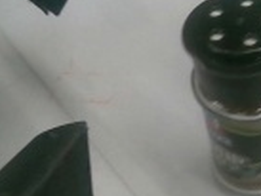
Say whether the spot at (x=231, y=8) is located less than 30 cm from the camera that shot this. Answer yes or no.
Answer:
yes
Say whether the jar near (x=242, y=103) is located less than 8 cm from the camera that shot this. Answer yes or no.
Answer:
no
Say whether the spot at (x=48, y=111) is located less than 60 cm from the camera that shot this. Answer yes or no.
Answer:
yes
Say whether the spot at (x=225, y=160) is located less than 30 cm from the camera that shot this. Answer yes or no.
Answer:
yes
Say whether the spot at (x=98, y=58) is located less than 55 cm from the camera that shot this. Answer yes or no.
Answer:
yes
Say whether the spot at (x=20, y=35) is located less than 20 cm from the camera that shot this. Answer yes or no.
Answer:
no
